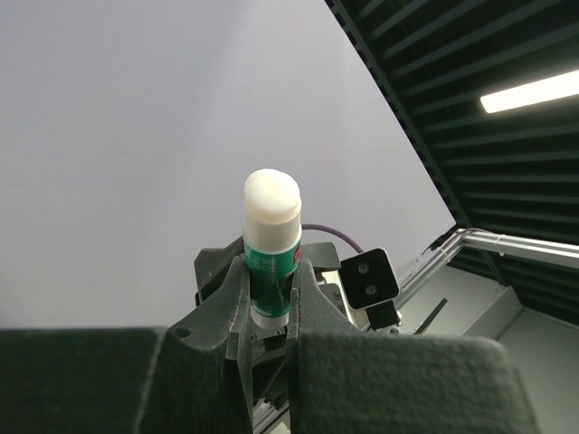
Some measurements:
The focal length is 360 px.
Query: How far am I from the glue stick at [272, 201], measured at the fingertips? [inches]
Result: 2.0 in.
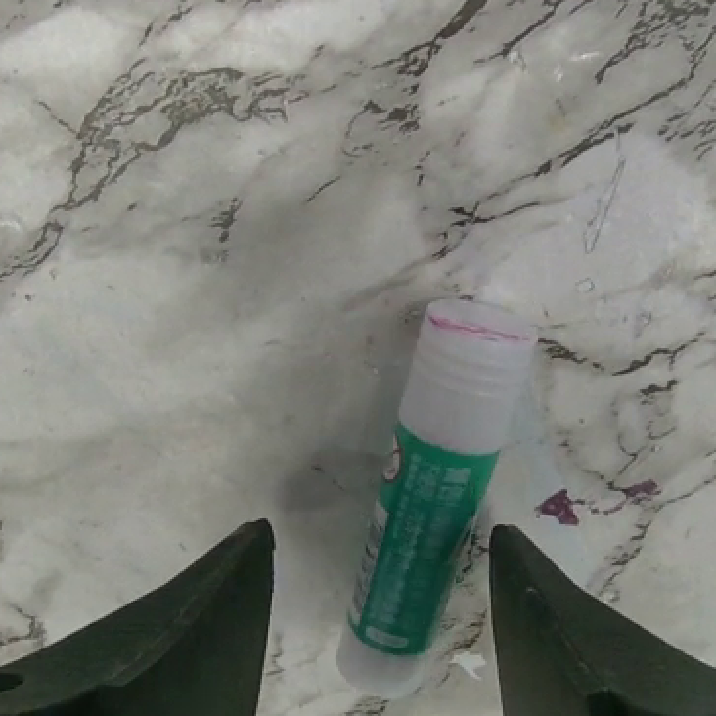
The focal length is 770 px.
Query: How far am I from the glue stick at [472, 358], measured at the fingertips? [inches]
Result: 1.6 in.
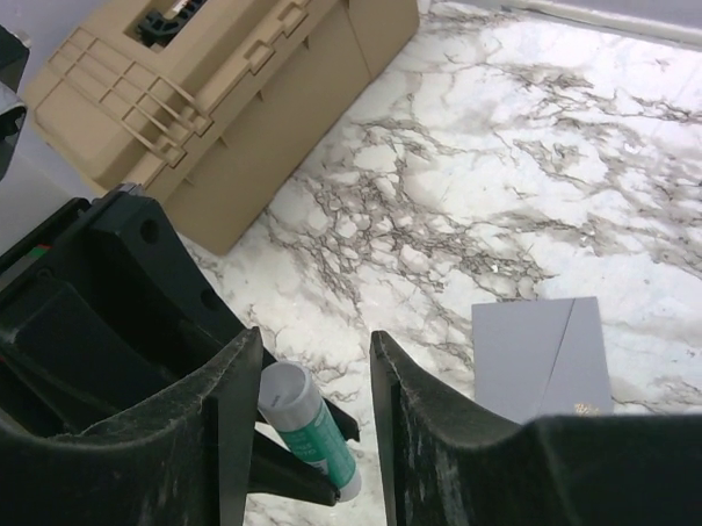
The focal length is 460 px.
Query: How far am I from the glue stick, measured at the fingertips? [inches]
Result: 0.9 in.
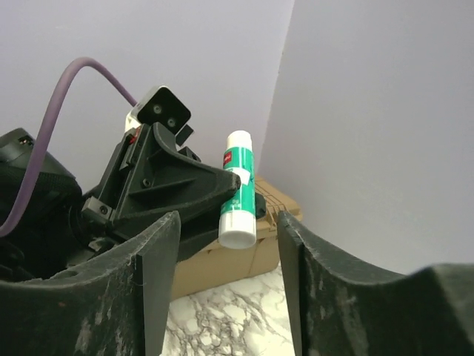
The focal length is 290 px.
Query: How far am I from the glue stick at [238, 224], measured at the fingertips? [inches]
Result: 0.3 in.
